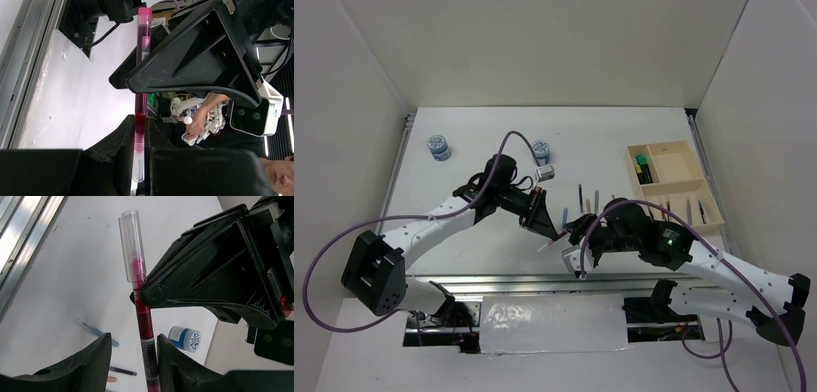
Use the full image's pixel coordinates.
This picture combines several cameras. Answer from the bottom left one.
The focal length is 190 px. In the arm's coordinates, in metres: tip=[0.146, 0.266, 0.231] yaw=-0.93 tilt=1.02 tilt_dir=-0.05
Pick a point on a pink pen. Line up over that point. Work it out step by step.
Pink pen: pixel (144, 323)
Where the gripper would land: (36, 309)
Error right in the image ≈ -0.009 m, ignoring height (the point only appears right of the landing spot because of the viewpoint)
Error up in the image ≈ 0.015 m, ignoring height (the point only appears below the landing spot because of the viewpoint)
Image right, in the arm's axes = (cos(yaw), sin(yaw)) = (cos(-0.93), sin(-0.93)) = (0.598, -0.802)
Image up, in the arm's axes = (-sin(yaw), cos(yaw)) = (0.802, 0.598)
Move = error right × image right + error up × image up = -0.009 × (0.598, -0.802) + 0.015 × (0.802, 0.598) = (0.007, 0.016) m
Goal = tip + move = (0.146, 0.266) + (0.007, 0.016) = (0.153, 0.282) m
Distance to move = √(0.007² + 0.016²) = 0.017 m
Already lined up (within 0.02 m)? 0.017 < 0.02, so yes
